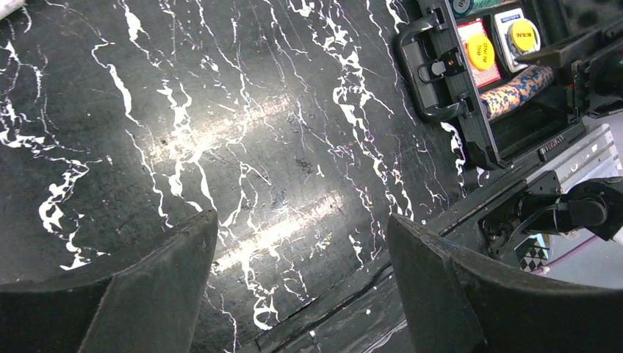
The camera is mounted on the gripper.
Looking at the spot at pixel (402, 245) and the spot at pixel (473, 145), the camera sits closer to the spot at pixel (402, 245).
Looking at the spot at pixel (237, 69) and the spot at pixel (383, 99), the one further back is the spot at pixel (383, 99).
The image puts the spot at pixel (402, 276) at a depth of 4.8 inches.
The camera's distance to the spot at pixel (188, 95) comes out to 12.8 inches.
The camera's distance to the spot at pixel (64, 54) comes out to 11.3 inches.
